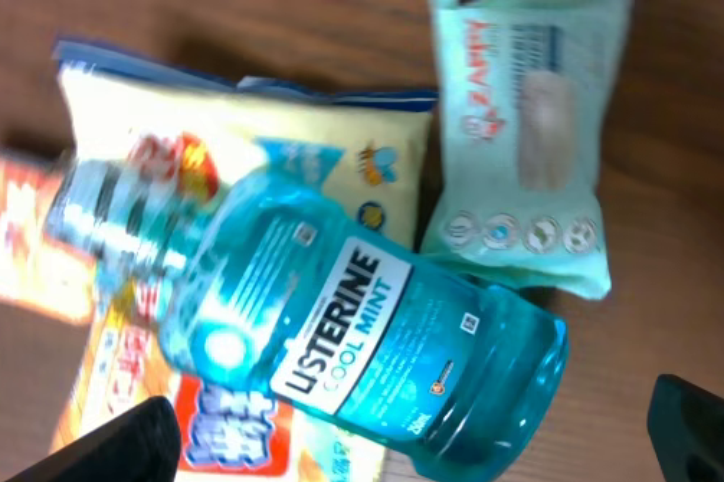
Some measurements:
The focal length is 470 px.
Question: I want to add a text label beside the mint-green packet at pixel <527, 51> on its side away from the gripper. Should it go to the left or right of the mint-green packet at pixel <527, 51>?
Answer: right

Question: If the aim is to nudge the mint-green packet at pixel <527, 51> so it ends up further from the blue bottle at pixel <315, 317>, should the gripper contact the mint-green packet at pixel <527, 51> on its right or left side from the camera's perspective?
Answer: left

